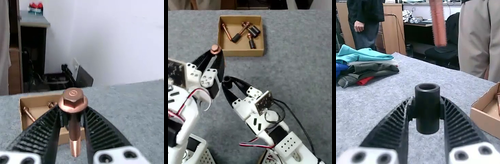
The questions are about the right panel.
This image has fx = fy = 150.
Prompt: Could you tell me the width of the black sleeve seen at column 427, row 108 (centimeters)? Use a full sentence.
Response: To fit around the black sleeve seen at column 427, row 108, the fingers should spread 2.1 cm.

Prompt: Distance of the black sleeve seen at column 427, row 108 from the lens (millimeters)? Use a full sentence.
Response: The range from the camera to the black sleeve seen at column 427, row 108 is 124 mm.

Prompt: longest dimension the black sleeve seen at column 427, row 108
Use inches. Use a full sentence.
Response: Measured end to end, the black sleeve seen at column 427, row 108 is approximately 1.7 in.

